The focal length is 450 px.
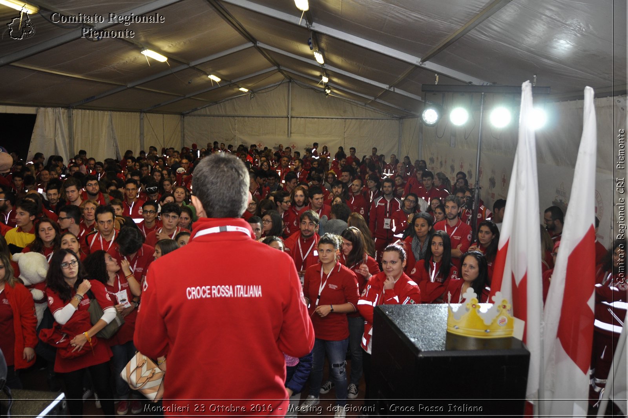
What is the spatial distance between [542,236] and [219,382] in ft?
13.8

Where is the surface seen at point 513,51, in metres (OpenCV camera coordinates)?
(2.03, -1.60, 4.58)

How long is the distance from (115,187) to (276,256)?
7.14 m

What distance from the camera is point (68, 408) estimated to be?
3441 millimetres

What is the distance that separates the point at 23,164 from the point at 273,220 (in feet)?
23.6

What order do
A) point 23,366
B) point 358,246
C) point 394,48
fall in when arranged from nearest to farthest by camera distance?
point 23,366, point 358,246, point 394,48

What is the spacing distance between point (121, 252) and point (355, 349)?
2.33 meters

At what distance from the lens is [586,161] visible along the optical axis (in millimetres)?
1702

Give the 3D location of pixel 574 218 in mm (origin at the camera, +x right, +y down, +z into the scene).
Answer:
(1022, 37, 1771)

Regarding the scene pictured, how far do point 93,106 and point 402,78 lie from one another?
974 cm

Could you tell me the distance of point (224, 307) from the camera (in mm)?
1455

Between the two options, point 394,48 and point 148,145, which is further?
point 148,145

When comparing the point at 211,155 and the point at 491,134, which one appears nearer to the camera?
the point at 211,155

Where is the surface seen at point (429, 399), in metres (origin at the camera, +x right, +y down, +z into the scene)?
(0.32, 0.52, 1.24)

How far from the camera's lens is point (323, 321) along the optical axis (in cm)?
387

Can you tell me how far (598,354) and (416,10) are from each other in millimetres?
3522

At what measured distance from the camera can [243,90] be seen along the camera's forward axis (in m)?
19.9

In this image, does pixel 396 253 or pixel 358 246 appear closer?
pixel 396 253

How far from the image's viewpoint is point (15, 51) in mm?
7707

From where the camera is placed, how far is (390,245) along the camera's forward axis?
389 centimetres

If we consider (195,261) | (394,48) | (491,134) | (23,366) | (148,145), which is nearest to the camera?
(195,261)

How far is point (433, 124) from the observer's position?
6.95 meters

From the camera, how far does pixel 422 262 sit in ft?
15.1
